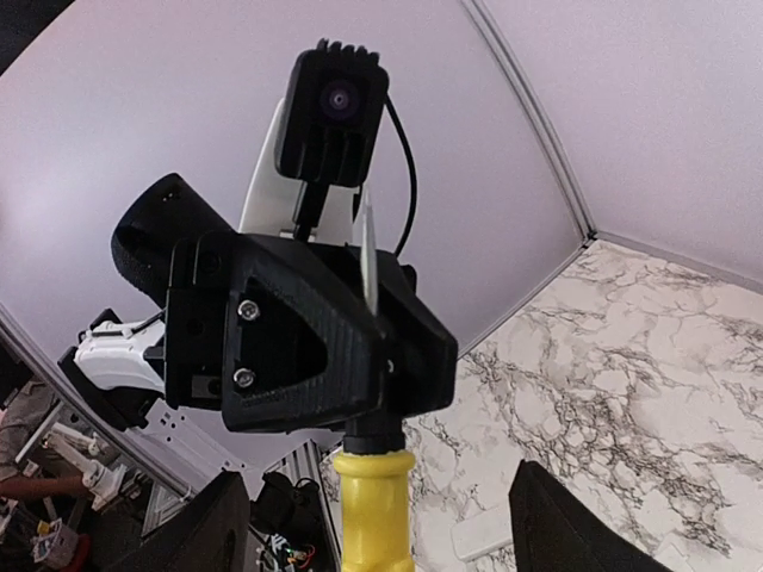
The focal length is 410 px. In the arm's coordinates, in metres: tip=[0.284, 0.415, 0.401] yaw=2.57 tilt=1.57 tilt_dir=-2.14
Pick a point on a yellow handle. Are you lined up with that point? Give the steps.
Yellow handle: pixel (376, 507)
Going straight down, the gripper lands at: (381, 488)
Offset right in the picture ≈ 0.004 m
Offset up in the picture ≈ -0.012 m
Picture right, in the arm's axes = (cos(yaw), sin(yaw)) = (cos(2.57), sin(2.57)) = (-0.841, 0.541)
Picture up, in the arm's axes = (-sin(yaw), cos(yaw)) = (-0.541, -0.841)
Move = offset right × picture right + offset up × picture up = 0.004 × (-0.841, 0.541) + (-0.012) × (-0.541, -0.841) = (0.003, 0.012) m
Target = tip + move = (0.284, 0.415) + (0.003, 0.012) = (0.287, 0.427) m
Distance to move = √(0.003² + 0.012²) = 0.012 m
Lined up (within 0.02 m)? 0.012 < 0.02, so yes
